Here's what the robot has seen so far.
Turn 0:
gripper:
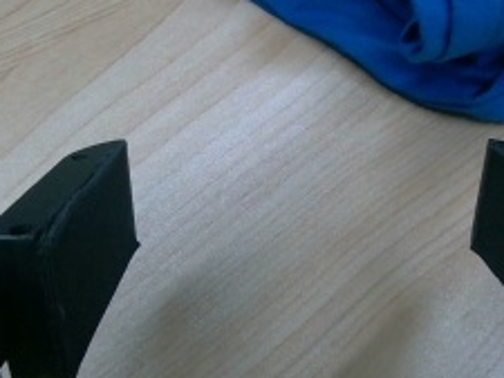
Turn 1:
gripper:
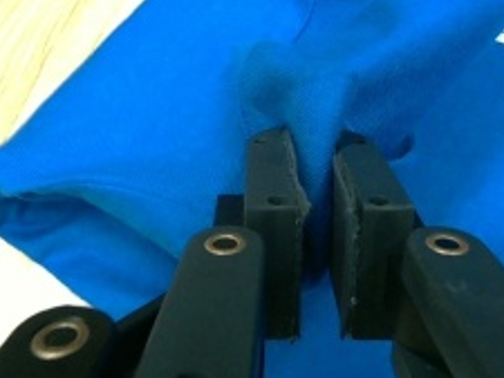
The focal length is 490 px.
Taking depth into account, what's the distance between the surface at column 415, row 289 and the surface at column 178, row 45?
It's about 4.7 in.
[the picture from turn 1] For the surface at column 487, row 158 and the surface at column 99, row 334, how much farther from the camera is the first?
Estimated 2.9 in.
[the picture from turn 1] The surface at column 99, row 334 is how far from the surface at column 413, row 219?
About 2.0 in apart.
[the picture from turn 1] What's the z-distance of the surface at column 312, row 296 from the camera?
Around 4.6 in.
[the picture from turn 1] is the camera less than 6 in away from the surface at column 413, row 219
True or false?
True.
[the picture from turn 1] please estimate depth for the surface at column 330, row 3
It's 6.2 in away.
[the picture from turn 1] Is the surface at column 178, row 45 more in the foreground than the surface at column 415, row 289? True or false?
False.
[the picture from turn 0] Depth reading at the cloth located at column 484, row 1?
It's 4.3 in away.
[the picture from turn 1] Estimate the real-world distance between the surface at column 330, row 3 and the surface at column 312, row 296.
It's about 3.8 in.
